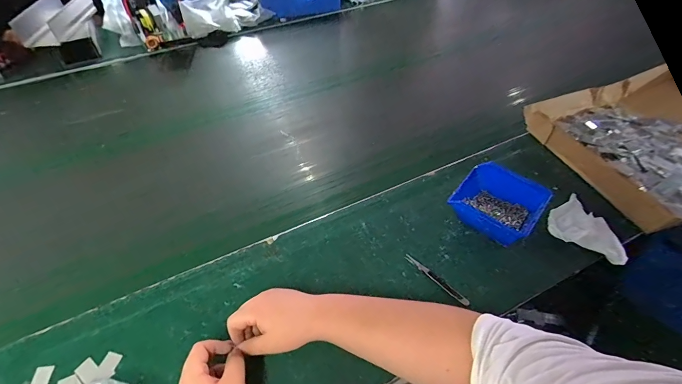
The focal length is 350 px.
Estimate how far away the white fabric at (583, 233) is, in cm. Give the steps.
Edge pixels: (556, 207), (623, 265)
True span ≈ 14.9 cm
Span in pixels = √((623 − 556)² + (265 − 207)²) = 89 px
Distance = focal length × true span ÷ span in pixels = 350 × 14.9 ÷ 89 = 58.6 cm
